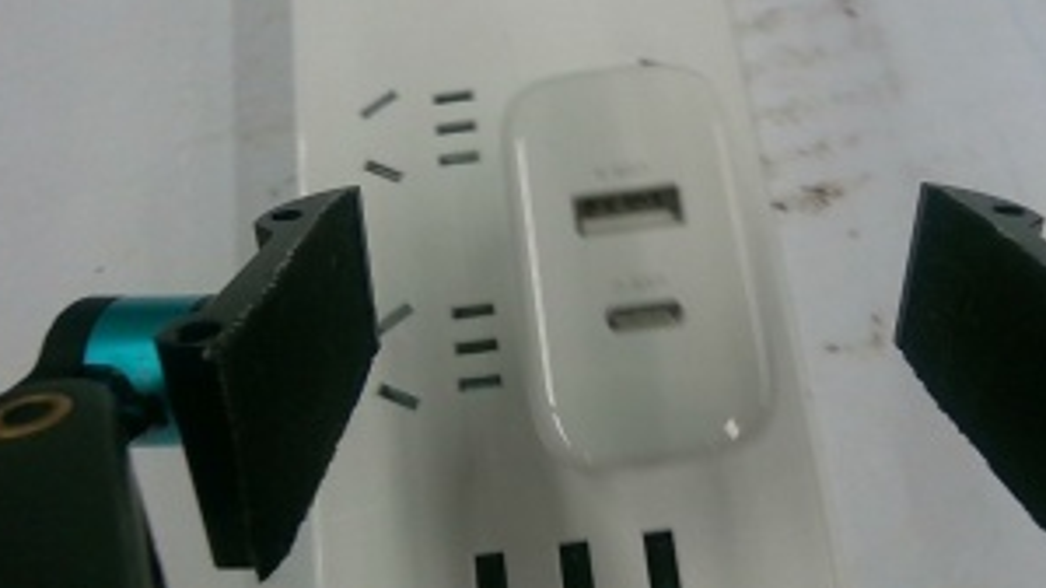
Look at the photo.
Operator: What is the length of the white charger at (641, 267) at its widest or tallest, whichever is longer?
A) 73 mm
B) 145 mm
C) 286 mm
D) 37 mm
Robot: A)
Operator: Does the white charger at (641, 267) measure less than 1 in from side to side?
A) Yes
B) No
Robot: B)
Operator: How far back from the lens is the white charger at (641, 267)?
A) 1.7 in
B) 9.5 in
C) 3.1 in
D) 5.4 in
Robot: D)
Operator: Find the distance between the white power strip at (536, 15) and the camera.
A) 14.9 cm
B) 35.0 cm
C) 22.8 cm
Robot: A)
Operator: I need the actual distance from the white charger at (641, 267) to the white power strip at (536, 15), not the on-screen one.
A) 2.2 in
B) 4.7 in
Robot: A)
